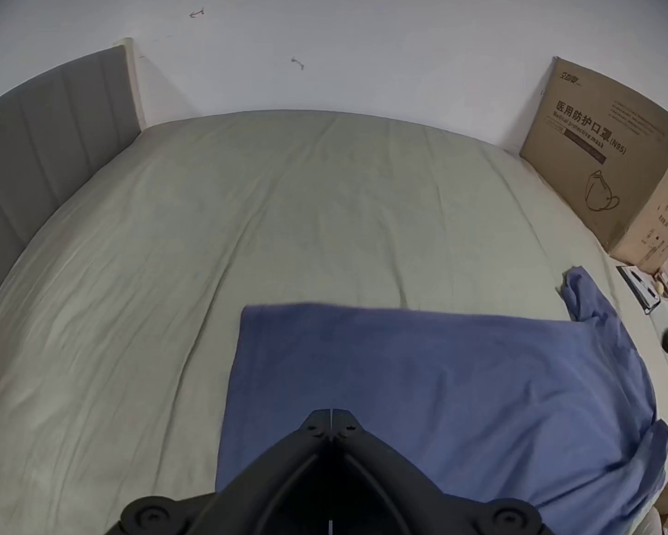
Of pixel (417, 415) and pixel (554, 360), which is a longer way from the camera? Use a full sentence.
Seen from the camera, of pixel (417, 415) and pixel (554, 360) the further one is pixel (554, 360).
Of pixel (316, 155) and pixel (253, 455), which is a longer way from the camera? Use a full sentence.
Seen from the camera, of pixel (316, 155) and pixel (253, 455) the further one is pixel (316, 155).
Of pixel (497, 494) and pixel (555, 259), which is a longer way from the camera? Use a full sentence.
Seen from the camera, of pixel (497, 494) and pixel (555, 259) the further one is pixel (555, 259).
